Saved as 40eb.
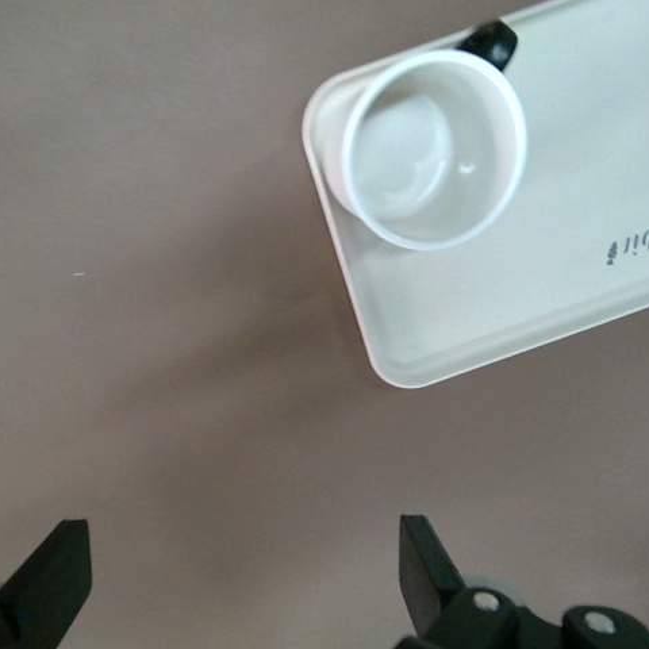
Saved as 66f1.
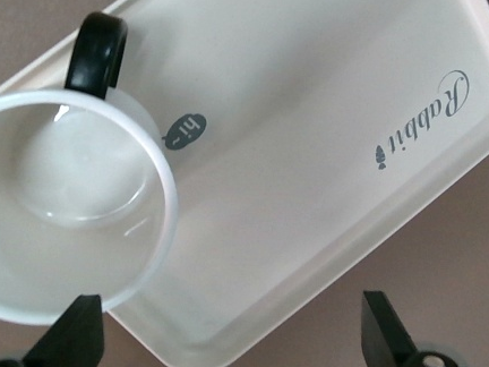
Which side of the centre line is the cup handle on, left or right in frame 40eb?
Right.
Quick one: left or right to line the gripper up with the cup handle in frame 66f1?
Left.
